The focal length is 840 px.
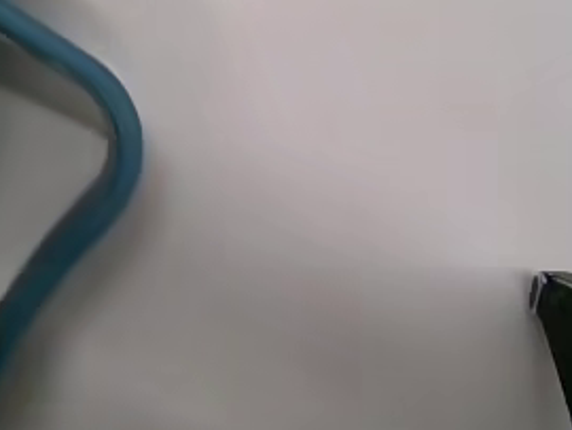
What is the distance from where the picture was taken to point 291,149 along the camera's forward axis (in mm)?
105

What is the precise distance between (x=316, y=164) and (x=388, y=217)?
0.036ft

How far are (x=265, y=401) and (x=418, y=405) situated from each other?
18 millimetres

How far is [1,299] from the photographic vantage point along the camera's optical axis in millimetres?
99

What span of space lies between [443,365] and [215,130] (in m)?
0.04

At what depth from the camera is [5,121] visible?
0.10 metres

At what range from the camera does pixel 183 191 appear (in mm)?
104

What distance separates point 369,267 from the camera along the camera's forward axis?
4.11 inches

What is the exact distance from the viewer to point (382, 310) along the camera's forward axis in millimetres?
104

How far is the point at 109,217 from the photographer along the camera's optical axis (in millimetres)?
100

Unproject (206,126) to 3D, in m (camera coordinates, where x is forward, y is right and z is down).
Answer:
(0.104, -0.010, -0.011)

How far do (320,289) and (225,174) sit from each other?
0.02 meters

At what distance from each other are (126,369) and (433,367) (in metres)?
0.04

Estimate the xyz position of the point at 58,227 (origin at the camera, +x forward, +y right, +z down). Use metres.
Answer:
(0.100, -0.028, 0.002)

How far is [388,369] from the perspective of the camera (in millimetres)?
103

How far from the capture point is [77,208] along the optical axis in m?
0.10

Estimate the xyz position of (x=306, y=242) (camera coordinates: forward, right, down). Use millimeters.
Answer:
(104, 2, 3)

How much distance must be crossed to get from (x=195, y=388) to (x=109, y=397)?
0.01m
